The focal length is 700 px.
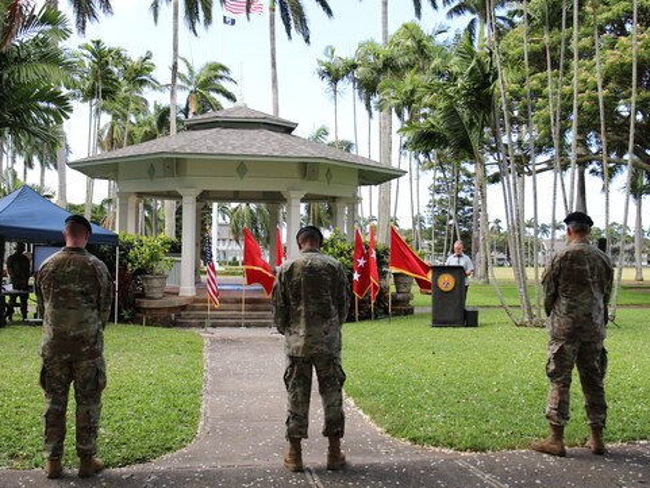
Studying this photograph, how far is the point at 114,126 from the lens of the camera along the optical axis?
42.5 meters

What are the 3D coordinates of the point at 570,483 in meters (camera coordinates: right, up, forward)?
(1.81, -1.76, 5.21)

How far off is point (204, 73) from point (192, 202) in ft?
95.1

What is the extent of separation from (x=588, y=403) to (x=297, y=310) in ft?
8.58

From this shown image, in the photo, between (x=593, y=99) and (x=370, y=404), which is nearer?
(x=370, y=404)

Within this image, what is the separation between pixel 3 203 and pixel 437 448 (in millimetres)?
14219

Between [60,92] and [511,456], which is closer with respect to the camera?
[511,456]

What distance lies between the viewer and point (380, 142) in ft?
126

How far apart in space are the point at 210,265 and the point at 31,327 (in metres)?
4.20

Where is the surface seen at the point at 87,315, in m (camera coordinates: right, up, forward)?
(-1.80, -0.54, 5.29)

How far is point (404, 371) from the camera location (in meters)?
10.1

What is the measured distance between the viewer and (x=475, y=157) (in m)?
17.5

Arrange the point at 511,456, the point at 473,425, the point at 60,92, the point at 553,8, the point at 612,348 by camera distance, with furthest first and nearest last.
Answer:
1. the point at 553,8
2. the point at 60,92
3. the point at 612,348
4. the point at 473,425
5. the point at 511,456

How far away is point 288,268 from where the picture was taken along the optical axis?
5.72m

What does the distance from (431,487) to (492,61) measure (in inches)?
529

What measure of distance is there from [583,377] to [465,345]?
703cm

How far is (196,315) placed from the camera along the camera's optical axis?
1761 centimetres

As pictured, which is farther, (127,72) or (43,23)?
(127,72)

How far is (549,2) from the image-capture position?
18490 millimetres

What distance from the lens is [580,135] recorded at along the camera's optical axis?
94.4 ft

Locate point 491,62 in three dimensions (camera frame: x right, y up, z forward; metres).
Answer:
(3.92, 4.27, 16.64)

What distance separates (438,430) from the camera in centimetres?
680

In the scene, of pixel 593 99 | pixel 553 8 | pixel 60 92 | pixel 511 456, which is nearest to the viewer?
pixel 511 456
